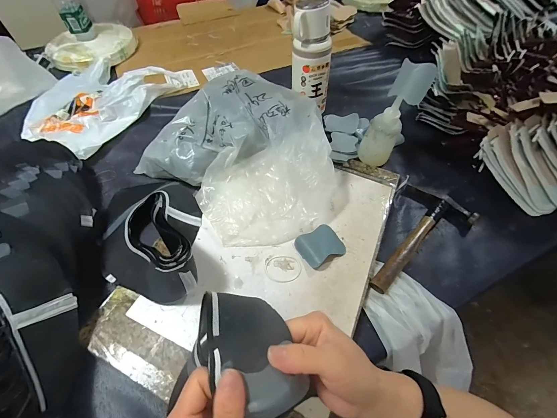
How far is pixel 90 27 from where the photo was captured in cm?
75.7

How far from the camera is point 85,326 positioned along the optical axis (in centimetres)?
36.2

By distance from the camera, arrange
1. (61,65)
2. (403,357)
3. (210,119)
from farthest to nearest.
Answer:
(61,65) → (210,119) → (403,357)

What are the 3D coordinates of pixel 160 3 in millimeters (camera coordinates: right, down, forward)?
(-731, -1270, 1669)

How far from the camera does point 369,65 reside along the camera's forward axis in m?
0.76

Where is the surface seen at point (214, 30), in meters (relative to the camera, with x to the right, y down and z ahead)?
(-0.215, -0.599, 0.905)

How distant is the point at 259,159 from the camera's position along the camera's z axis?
0.51 metres

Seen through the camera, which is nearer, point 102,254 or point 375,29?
point 102,254

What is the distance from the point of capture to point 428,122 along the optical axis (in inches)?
23.11

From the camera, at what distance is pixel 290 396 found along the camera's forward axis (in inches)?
8.34

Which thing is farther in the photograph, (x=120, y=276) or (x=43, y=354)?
(x=120, y=276)

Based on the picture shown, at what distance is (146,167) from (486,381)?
50.26 inches

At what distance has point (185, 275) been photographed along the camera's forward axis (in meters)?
0.34

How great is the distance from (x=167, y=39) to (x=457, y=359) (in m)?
1.09

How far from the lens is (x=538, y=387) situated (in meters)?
0.94

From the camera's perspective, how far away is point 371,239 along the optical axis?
44.4cm

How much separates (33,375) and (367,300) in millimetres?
406

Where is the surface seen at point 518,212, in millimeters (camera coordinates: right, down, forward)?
(432, 7, 485)

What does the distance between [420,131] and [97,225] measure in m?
0.66

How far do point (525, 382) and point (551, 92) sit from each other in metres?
1.03

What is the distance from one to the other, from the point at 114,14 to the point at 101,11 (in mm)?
81

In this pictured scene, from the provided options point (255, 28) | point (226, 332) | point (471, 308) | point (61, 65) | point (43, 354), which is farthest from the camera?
point (471, 308)

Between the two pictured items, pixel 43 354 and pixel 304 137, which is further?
pixel 304 137
